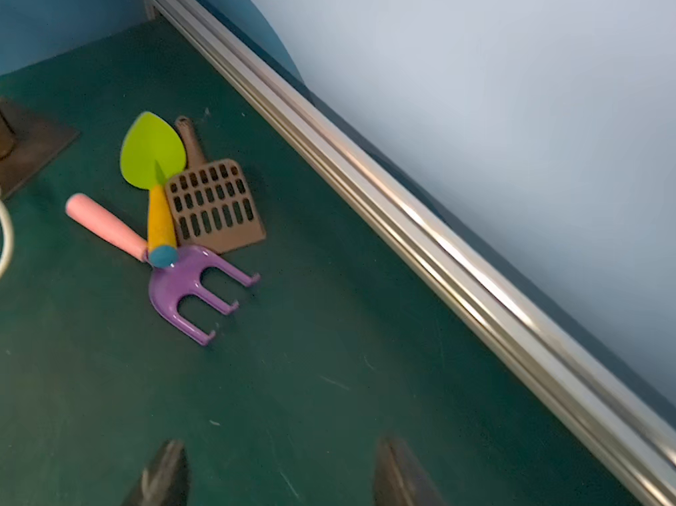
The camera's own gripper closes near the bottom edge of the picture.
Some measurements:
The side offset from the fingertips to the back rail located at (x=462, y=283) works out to 135 millimeters to the right.
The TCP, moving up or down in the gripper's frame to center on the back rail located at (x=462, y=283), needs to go 98 millimeters down.
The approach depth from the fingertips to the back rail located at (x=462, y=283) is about 208 millimeters.
